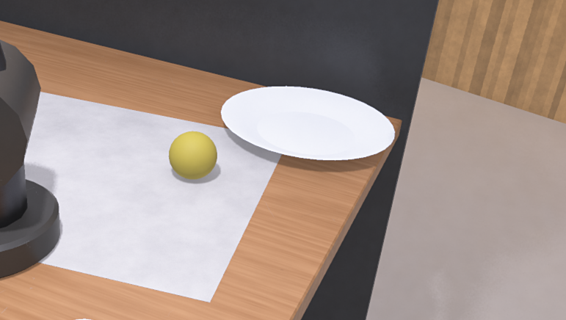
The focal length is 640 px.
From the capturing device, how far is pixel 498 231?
80.26 inches

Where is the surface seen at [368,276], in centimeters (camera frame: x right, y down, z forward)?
(15.7, 21.3, 117.4)

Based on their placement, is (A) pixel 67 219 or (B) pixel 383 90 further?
(B) pixel 383 90

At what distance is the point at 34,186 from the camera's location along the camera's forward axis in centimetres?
64.4

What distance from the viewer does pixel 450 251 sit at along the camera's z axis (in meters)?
1.906

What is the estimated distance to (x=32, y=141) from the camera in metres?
0.801

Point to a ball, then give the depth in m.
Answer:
[192, 155], 0.729 m

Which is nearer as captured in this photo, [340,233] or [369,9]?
[340,233]

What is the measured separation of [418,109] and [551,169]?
0.647m

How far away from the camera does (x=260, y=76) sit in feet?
3.572

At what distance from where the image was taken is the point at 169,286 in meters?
0.587

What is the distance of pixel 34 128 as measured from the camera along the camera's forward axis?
833 mm

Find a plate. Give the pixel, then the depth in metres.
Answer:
(307,122), 0.940 metres

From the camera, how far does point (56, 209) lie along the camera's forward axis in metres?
0.617

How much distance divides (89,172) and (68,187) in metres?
0.041

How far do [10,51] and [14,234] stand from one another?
164mm

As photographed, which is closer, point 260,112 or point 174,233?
point 174,233

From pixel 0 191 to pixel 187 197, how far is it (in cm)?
21.7

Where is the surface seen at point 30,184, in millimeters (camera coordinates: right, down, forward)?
(-254, 25, 647)
